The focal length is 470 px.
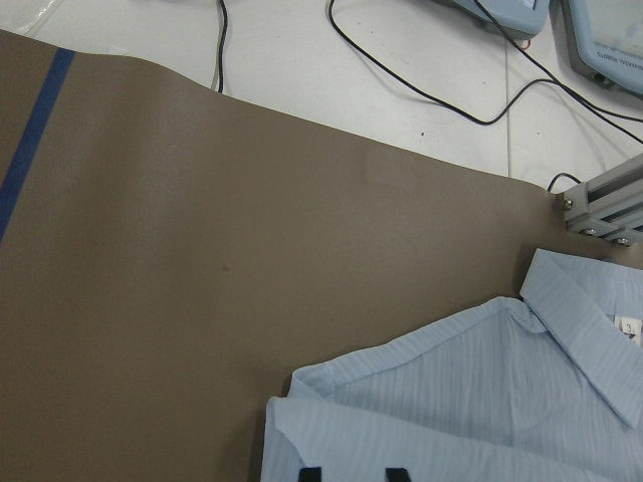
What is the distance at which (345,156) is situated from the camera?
0.33m

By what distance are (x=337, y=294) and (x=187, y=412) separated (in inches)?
4.28

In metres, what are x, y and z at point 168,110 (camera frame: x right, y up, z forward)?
(-0.096, 0.083, 0.293)

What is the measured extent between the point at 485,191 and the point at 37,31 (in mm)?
392

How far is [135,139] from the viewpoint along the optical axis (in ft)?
0.92

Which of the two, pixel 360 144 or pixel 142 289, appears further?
pixel 360 144

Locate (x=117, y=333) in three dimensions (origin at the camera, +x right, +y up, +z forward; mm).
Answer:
(-108, -47, 245)

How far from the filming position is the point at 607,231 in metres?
0.36

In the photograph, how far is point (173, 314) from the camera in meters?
0.26

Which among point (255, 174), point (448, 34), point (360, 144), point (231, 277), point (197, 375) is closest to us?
point (197, 375)

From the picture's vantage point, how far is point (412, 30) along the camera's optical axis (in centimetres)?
53.5

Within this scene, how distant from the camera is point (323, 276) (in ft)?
0.96

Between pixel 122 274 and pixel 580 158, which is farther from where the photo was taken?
pixel 580 158

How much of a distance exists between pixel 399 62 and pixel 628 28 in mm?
351

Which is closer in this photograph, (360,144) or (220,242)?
(220,242)

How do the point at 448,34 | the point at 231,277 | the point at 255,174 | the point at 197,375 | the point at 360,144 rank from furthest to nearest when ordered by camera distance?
the point at 448,34, the point at 360,144, the point at 255,174, the point at 231,277, the point at 197,375

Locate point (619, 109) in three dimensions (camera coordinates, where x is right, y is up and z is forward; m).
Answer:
(0.388, 0.175, 0.607)

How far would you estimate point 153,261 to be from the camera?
0.26 metres

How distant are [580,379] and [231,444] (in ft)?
0.80

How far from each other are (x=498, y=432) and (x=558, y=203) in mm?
184

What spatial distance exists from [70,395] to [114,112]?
0.533ft

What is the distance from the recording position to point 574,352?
1.079 feet

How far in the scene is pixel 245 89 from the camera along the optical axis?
1.448 ft
